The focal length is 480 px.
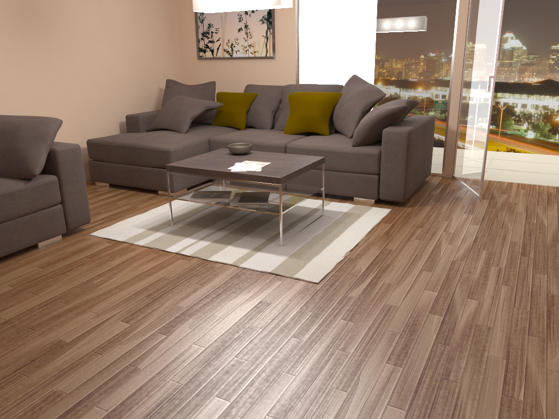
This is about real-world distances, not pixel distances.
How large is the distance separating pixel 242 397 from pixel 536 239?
113 inches

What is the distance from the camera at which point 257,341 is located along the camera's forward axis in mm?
2544

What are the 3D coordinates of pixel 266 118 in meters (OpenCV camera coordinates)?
(-0.17, -1.14, 6.07)

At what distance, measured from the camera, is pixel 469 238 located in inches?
154

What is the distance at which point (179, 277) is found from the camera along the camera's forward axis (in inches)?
130

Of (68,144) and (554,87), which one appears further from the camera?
(554,87)

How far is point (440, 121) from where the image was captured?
5744 millimetres

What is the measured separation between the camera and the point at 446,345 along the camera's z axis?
248 centimetres

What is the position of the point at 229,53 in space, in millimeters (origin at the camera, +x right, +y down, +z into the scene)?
(-697, -2182, 6755)

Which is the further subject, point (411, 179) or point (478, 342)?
point (411, 179)

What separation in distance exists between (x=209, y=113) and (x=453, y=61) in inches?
119

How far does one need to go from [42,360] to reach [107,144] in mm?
3439

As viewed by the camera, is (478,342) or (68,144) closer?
(478,342)

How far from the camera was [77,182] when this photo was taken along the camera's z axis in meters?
4.06

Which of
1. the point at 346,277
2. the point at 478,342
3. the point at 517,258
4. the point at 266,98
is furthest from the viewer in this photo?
the point at 266,98

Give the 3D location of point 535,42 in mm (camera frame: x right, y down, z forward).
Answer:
(4552, -2969, 8617)

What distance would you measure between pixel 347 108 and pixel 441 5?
1.60 metres

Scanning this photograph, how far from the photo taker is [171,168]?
410 centimetres

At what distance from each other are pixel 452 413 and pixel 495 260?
176 cm

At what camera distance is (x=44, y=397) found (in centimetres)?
215

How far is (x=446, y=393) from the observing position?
6.98 feet

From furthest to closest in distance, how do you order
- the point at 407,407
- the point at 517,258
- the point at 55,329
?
the point at 517,258, the point at 55,329, the point at 407,407

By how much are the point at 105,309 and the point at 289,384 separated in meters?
1.31
